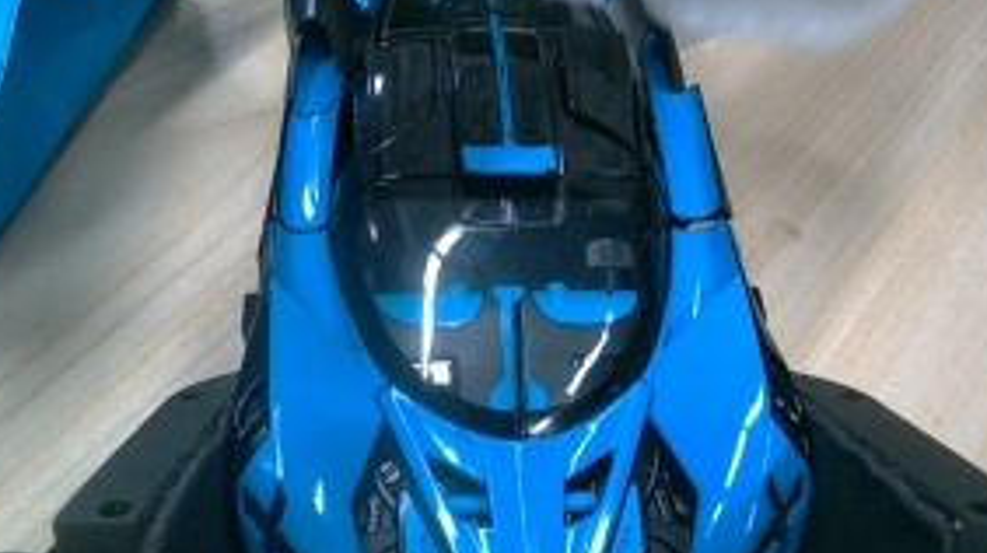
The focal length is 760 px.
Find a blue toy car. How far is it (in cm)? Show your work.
Location: (523, 435)
Edge pixels: (248, 342), (803, 418)
Apparent span = sqrt((803 - 248)**2 + (418 - 342)**2) = 560 px
Real span ~ 6.5 cm
Depth = focal length * real span / apparent span = 760 * 6.5 / 560 = 8.8 cm
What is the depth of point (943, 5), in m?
0.171
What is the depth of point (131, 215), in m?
0.133
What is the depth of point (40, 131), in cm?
12.8
